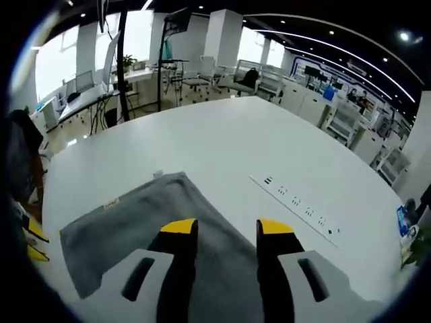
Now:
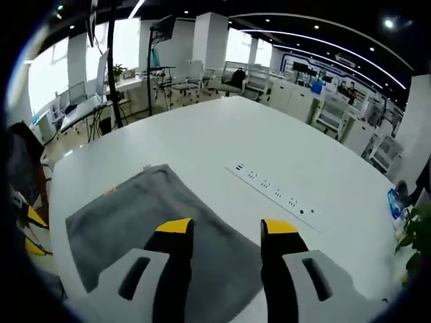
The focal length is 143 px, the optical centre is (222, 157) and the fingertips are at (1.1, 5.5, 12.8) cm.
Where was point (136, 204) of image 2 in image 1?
[145, 221]
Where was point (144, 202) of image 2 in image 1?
[155, 218]
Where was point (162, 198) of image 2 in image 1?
[177, 213]
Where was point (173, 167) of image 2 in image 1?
[189, 175]
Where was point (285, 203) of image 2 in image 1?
[301, 212]
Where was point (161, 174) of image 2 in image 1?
[177, 185]
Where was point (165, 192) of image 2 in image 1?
[182, 206]
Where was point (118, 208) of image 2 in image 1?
[122, 223]
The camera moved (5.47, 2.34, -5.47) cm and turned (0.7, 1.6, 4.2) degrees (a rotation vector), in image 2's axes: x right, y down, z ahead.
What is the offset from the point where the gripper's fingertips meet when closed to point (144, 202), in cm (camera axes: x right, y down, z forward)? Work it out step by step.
Same point in image 1: (155, 218)
Lens distortion: too large to triangulate
Depth ≈ 26.3 cm
Right of the camera ≈ -16.8 cm
Down from the camera ≈ 9.7 cm
Offset = (right, down, depth) − fingertips = (-16.8, 9.7, 26.3) − (1.1, 5.5, 12.8) = (-17.9, 4.2, 13.5) cm
Between the fingers? no
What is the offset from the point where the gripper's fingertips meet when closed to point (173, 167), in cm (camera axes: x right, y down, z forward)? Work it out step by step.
Same point in image 1: (189, 175)
Lens distortion: too large to triangulate
Depth ≈ 35.6 cm
Right of the camera ≈ -12.8 cm
Down from the camera ≈ 2.6 cm
Offset = (right, down, depth) − fingertips = (-12.8, 2.6, 35.6) − (1.1, 5.5, 12.8) = (-13.9, -2.9, 22.8) cm
Between the fingers? no
